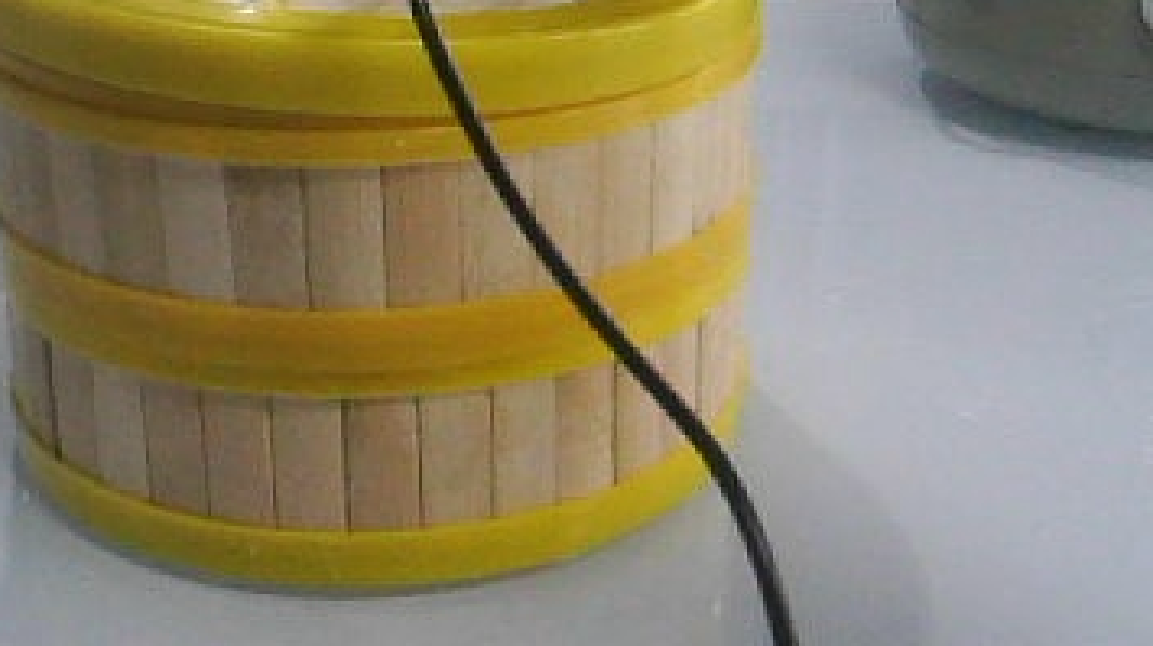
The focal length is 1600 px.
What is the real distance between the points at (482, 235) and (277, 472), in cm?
7.8
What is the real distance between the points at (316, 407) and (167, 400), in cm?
3.9
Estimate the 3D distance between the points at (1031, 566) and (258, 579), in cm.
19.9
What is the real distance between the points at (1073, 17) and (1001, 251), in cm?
13.1
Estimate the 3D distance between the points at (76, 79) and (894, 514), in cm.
24.4
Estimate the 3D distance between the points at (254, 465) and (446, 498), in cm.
4.7
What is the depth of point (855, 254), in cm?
60.5
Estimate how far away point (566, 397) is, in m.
0.395
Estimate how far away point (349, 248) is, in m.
0.365
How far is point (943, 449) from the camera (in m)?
0.471
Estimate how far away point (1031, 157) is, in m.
0.707
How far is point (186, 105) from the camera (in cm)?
35.6
